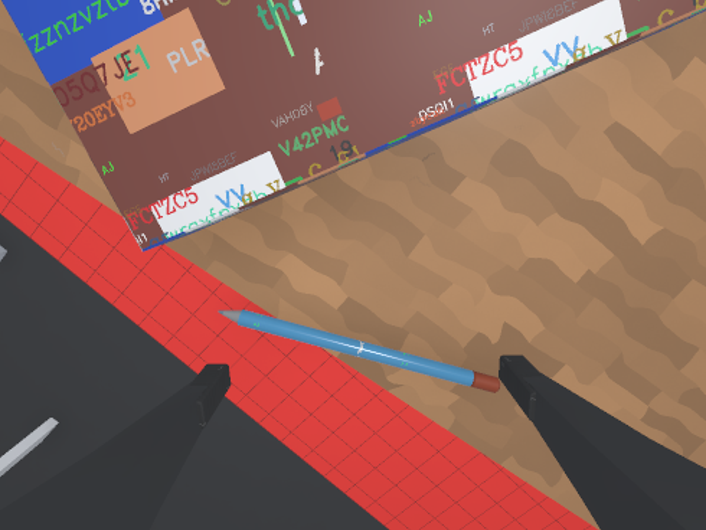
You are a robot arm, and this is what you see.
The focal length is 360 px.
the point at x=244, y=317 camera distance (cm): 15.6
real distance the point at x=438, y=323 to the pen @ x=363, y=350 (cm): 3.6
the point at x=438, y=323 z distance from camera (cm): 16.2
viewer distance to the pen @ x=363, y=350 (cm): 15.9
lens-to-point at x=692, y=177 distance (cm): 14.5
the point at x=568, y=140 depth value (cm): 14.2
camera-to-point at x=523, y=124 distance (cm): 14.1
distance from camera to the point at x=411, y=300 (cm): 16.0
